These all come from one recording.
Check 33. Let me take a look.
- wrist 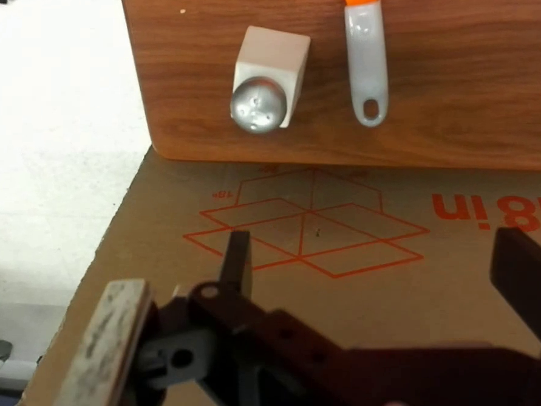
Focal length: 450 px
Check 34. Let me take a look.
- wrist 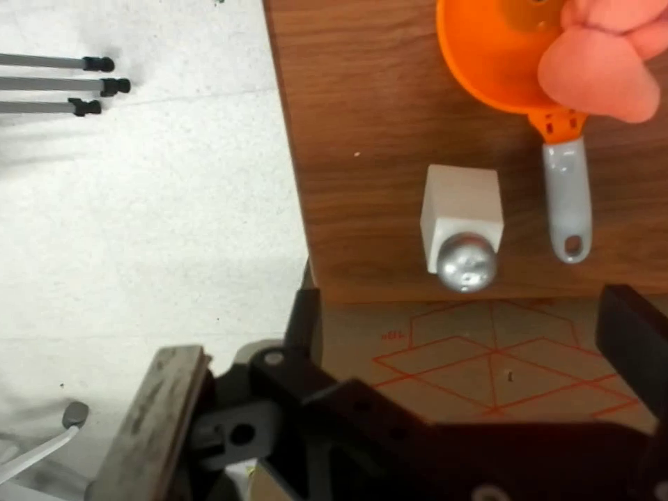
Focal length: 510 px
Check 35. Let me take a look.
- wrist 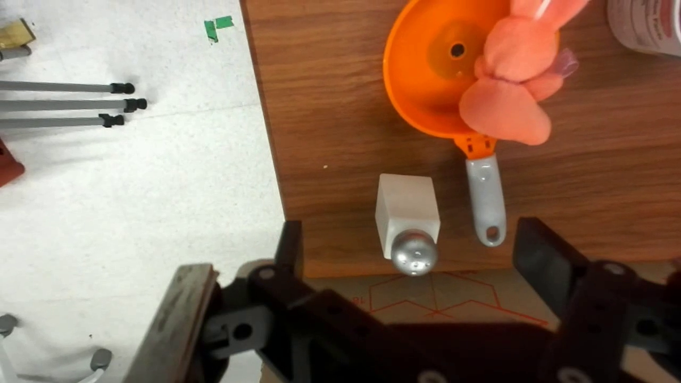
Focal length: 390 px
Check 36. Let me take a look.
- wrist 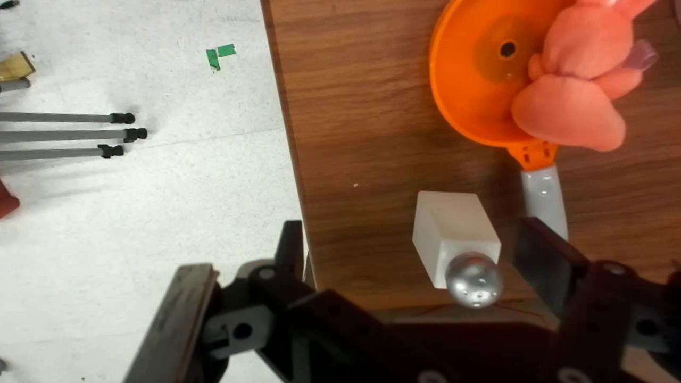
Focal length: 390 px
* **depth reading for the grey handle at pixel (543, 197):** 8.0 inches
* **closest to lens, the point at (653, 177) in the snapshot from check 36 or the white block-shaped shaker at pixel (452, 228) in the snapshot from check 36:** The white block-shaped shaker at pixel (452, 228) in the snapshot from check 36
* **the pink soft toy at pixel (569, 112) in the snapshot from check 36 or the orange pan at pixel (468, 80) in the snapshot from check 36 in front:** The pink soft toy
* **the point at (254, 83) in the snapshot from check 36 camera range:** 37.3 inches
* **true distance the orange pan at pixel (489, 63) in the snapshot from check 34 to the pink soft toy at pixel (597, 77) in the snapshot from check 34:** 2.0 inches
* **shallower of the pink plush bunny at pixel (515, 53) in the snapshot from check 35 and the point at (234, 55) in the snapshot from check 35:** The pink plush bunny at pixel (515, 53) in the snapshot from check 35
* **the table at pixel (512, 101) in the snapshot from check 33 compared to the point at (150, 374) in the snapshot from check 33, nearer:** The point at (150, 374) in the snapshot from check 33
